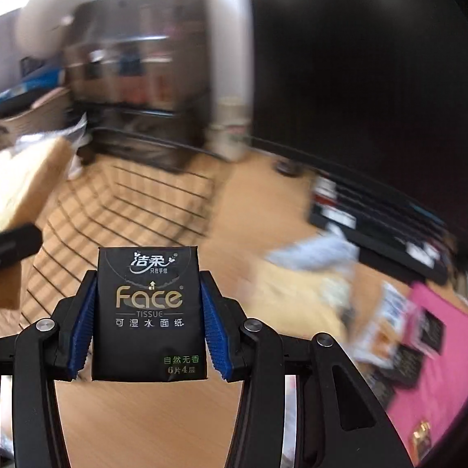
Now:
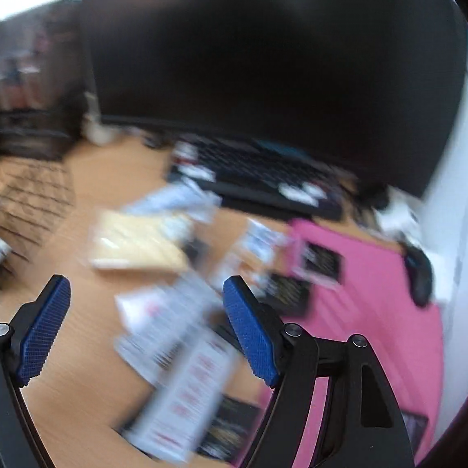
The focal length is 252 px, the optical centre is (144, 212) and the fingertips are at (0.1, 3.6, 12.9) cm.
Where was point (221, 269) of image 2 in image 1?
[364, 340]
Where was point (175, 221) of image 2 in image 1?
[333, 283]
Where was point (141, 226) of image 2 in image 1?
[297, 284]
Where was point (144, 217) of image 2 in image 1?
[300, 273]
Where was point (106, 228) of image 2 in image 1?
[259, 281]
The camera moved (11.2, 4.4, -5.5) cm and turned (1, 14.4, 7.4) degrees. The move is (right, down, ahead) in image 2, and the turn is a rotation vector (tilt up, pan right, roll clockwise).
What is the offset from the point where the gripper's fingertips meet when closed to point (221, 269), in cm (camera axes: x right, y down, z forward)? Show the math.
Match in image 1: (364, 340)
Lens distortion: too large to triangulate
Depth ≈ 27.4 cm
Right of the camera ≈ 8.8 cm
Down from the camera ≈ 6.6 cm
From the fingertips = (right, down, depth) − fingertips = (8.8, 6.6, 27.4) − (0.1, 3.6, 12.9) = (8.7, 3.0, 14.5) cm
Would the fingertips close on that exact spot? no
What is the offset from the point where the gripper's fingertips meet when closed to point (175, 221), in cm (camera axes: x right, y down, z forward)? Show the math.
Match in image 1: (333, 283)
Lens distortion: too large to triangulate
Depth ≈ 29.6 cm
Right of the camera = (x − centre x) × depth ÷ focal length = (175 − 144) × 29.6 ÷ 252 = 3.6 cm
Down from the camera = (y − centre y) × depth ÷ focal length = (221 − 212) × 29.6 ÷ 252 = 1.1 cm
From the fingertips = (right, down, depth) − fingertips = (3.6, 1.1, 29.6) − (0.1, 3.6, 12.9) = (3.5, -2.5, 16.7) cm
Would the fingertips close on that exact spot? no
